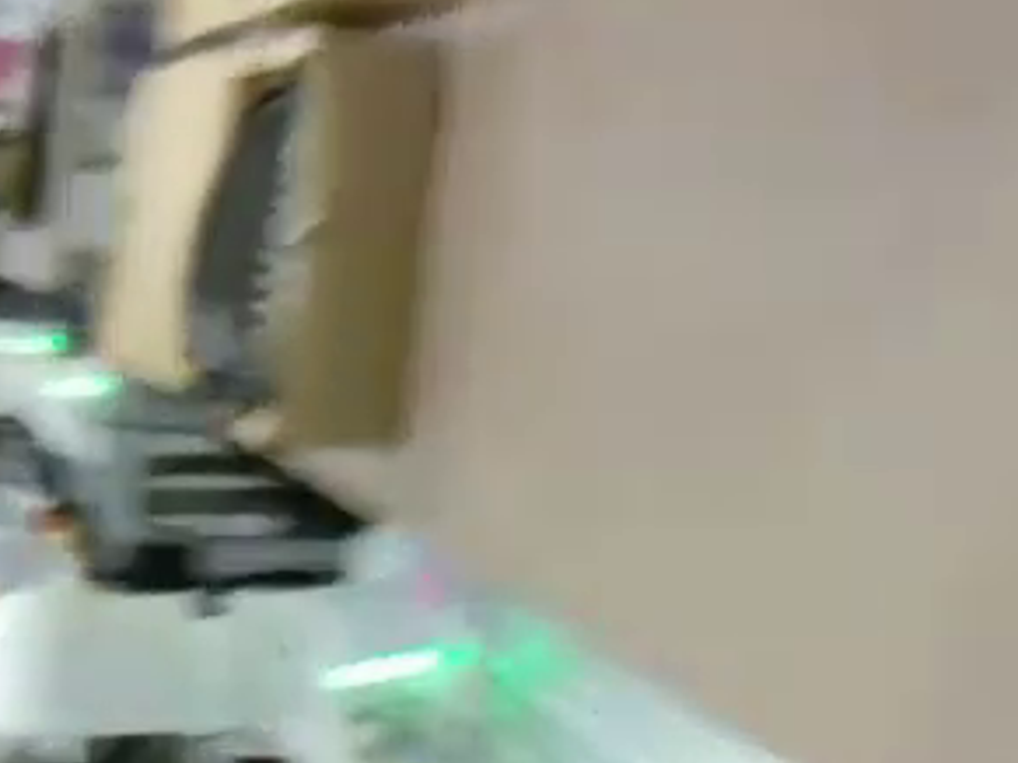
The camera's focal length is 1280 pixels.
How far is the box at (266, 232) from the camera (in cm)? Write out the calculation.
True size ≈ 25.6 cm
Edge pixels: (243, 440), (290, 30)
Apparent size = √((290 - 243)² + (440 - 30)²) = 413 px
Distance from the camera = focal length × true size / apparent size = 1280 × 25.6 / 413 = 79.3 cm
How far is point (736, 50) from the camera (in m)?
0.502
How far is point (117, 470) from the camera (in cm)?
238.3
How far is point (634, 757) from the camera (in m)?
0.817
